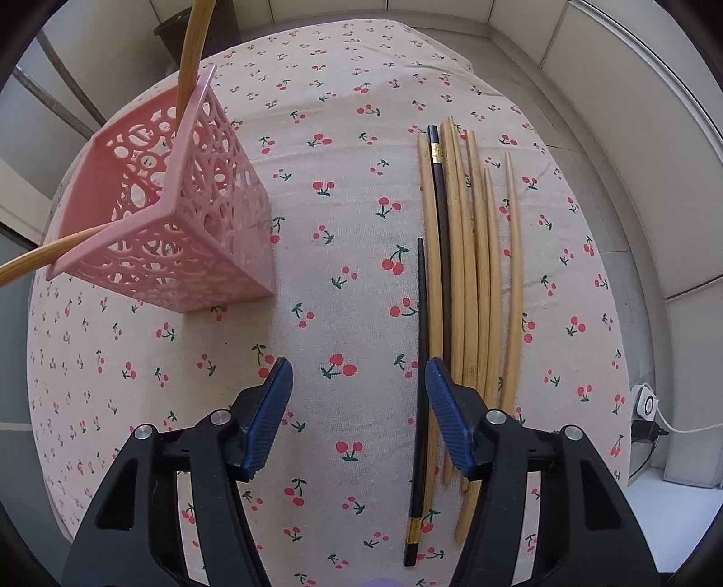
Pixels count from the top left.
Checking point (519, 444) against point (294, 345), the farther from the camera turns out to be point (294, 345).
The depth gap between point (349, 369) and the farther point (340, 191) is 2.7 cm.
The z-distance from the camera to point (294, 144) is 17.7 cm.
Point (404, 253) has a depth from the camera of 15.5 cm.
The camera's distance to point (439, 245) comes out to 15.3 cm.
Point (404, 253) and point (349, 369) are 7.0 cm apart.
